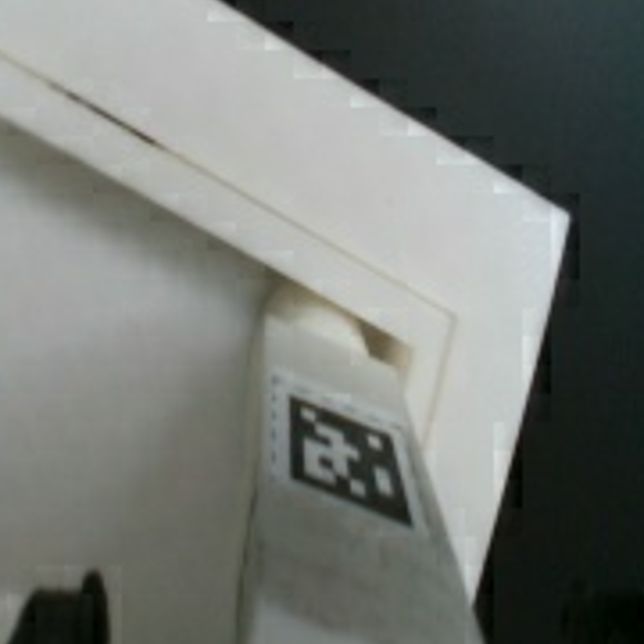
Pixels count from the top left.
point (574, 234) distance to camera:
162 mm
point (341, 402) distance from viewpoint:
107 mm
measured distance point (73, 241) to point (545, 484):
141 mm
point (298, 152) observed depth:
123 mm
point (119, 373) distance from viewpoint:
155 mm
farther target (point (545, 484), point (73, 241)):
Point (545, 484)
